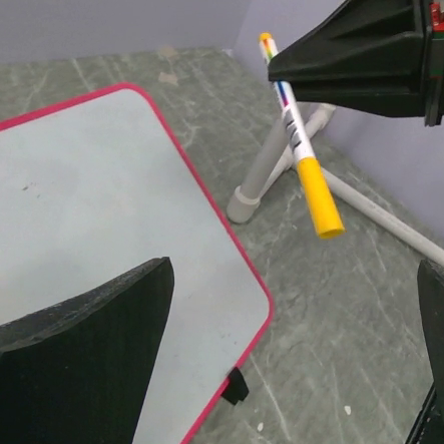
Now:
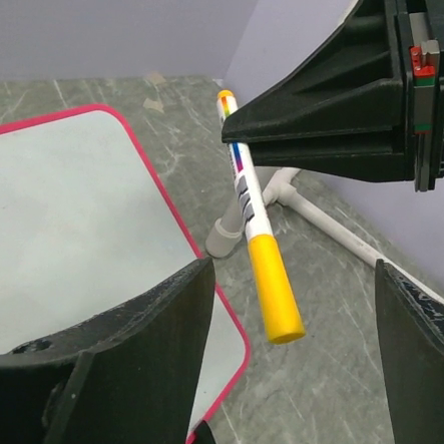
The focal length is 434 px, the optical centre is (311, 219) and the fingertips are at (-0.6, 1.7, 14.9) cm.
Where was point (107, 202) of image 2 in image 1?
[139, 174]
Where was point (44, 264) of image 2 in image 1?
[89, 231]
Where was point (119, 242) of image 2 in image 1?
[150, 210]
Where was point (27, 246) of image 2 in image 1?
[74, 216]
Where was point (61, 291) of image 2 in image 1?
[104, 254]
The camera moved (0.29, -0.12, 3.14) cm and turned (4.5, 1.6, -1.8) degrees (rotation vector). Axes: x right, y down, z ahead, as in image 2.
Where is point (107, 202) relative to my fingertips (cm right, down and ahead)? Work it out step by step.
Same point in image 1: (139, 174)
Lens distortion: small
Without the rotation = (139, 174) rotated by (-4.5, -1.6, 1.8) degrees = (127, 202)
Shift in x = 127 - 107 = 20 px
Pixels from centre = 127 - 311 = -184 px
Depth = (focal length * move right - pixels from centre * move ahead) / shift = (434 * 0.29 - (-184) * 3.14) / 20 = (125.86 - (-577.76)) / 20 = 703.62 / 20 = 35.2 cm
Right of the camera = (x - centre x) * depth / focal length = (107 - 311) * 35.2 / 434 = -16.5 cm
Down from the camera = (y - centre y) * depth / focal length = (202 - 219) * 35.2 / 434 = -1.4 cm
Offset = (right, down, depth) - fingertips = (-16.5, -1.4, 35.2) - (-0.6, 1.7, 14.9) = (-15.9, -3.1, 20.3) cm
Between the fingers? no
